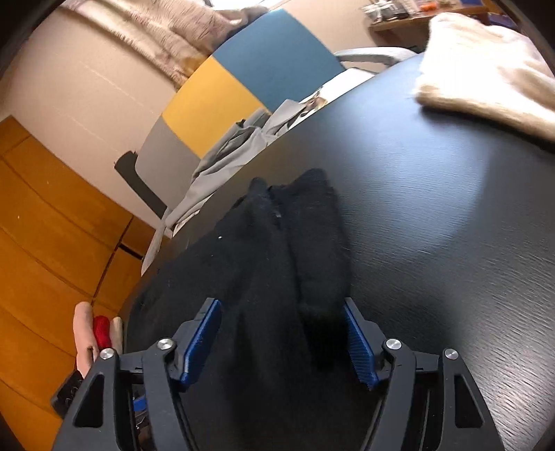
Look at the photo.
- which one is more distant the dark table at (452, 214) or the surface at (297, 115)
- The surface at (297, 115) sits farther back.
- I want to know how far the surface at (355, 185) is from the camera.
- Its depth is about 19.0 centimetres.
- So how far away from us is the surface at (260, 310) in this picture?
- I'd estimate 15.9 centimetres.
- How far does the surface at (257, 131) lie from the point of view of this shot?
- Roughly 77.2 centimetres.
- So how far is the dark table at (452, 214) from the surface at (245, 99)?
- Around 87.9 centimetres, point to point.
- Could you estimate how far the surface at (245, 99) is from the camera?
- Roughly 77.4 centimetres from the viewpoint.
